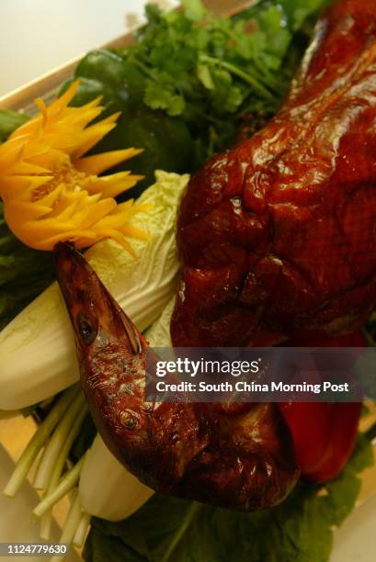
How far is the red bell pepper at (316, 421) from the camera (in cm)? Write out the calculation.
Edges: (322, 339), (318, 481)
Actual span ≈ 9.1 cm
Span in pixels = sqrt((322 - 318)^2 + (481 - 339)^2) = 142 px
Focal length ≈ 900 px
Distance from the camera = focal length * actual span / span in pixels = 900 * 9.1 / 142 = 57.7 cm
